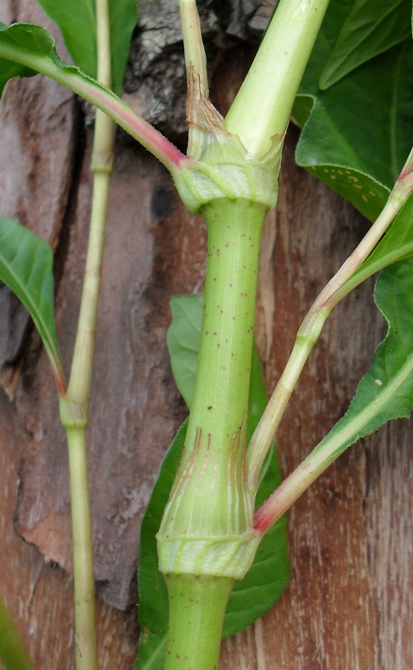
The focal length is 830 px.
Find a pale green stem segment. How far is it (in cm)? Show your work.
Location: (219, 410)
Edges: (203, 573), (238, 201)
Size in the image = sqrt((238 - 203)^2 + (573 - 201)^2) = 374 px
Actual size ≈ 8.5 cm
Distance from the camera = focal length * actual size / size in the image = 830 * 8.5 / 374 = 18.9 cm
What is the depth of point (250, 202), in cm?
19.0
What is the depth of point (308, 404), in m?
0.267
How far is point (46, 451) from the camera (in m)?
0.275
